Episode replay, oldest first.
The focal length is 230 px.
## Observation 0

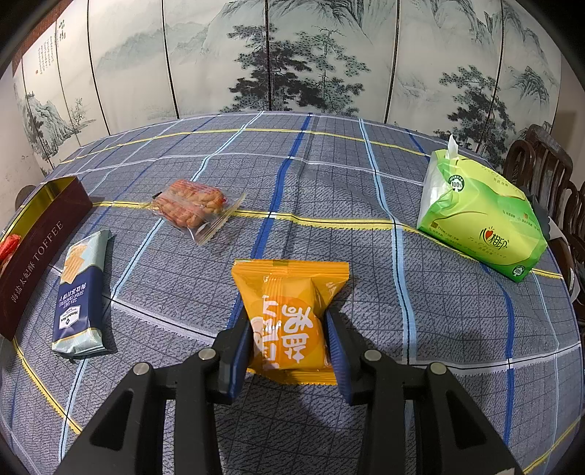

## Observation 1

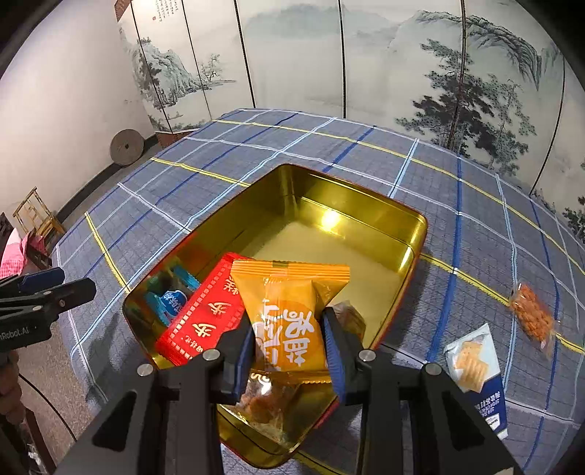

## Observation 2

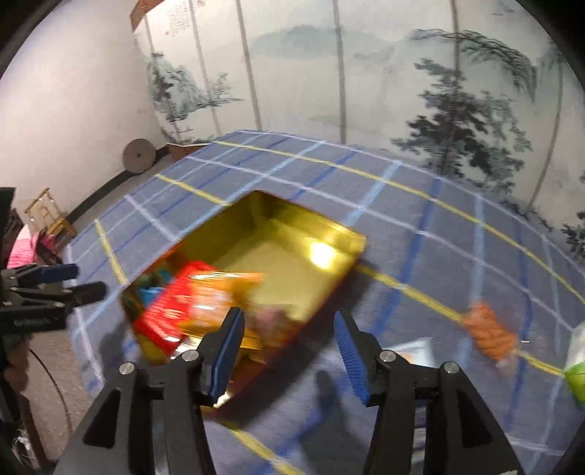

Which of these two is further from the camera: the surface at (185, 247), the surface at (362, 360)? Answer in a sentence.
Comparing how far the surface at (185, 247) and the surface at (362, 360) are from the camera, the farther is the surface at (185, 247).

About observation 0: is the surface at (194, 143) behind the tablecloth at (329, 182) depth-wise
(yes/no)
yes

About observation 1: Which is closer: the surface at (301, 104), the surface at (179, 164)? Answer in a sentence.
Of the surface at (301, 104) and the surface at (179, 164), nearest the camera position is the surface at (179, 164).

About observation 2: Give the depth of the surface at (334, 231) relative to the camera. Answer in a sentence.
The surface at (334, 231) lies at roughly 25.2 cm from the camera.

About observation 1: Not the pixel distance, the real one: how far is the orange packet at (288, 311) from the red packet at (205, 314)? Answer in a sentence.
In the real scene, the orange packet at (288, 311) and the red packet at (205, 314) are separated by 7.9 cm, point to point.

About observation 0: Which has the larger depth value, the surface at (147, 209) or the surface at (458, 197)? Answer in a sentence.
Measured from the camera, the farther of the surface at (147, 209) and the surface at (458, 197) is the surface at (147, 209).

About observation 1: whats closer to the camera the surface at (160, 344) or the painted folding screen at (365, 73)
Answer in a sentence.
Measured from the camera, the closer of the surface at (160, 344) and the painted folding screen at (365, 73) is the surface at (160, 344).

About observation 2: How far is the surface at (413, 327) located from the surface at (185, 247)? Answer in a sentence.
The actual distance between the surface at (413, 327) and the surface at (185, 247) is close to 27.5 cm.

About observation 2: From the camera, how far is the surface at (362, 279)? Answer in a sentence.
The camera sees the surface at (362, 279) at a depth of 24.4 cm.

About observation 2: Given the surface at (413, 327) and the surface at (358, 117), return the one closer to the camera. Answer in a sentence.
Between the surface at (413, 327) and the surface at (358, 117), the lens is nearest to the surface at (413, 327).

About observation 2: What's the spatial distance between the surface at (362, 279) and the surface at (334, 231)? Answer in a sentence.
The vector from the surface at (362, 279) to the surface at (334, 231) has a length of 6.3 cm.

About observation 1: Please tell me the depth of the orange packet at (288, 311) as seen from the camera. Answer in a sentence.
Along the camera's viewing axis, the orange packet at (288, 311) is 9.9 cm out.

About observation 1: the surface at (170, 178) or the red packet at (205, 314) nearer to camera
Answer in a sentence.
Of the surface at (170, 178) and the red packet at (205, 314), the lower depth value goes to the red packet at (205, 314).

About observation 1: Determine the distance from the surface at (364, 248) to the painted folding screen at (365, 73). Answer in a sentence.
Measured in 3D, the distance from the surface at (364, 248) to the painted folding screen at (365, 73) is 88.5 cm.

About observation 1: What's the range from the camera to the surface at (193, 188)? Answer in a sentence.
The camera is separated from the surface at (193, 188) by 33.0 cm.

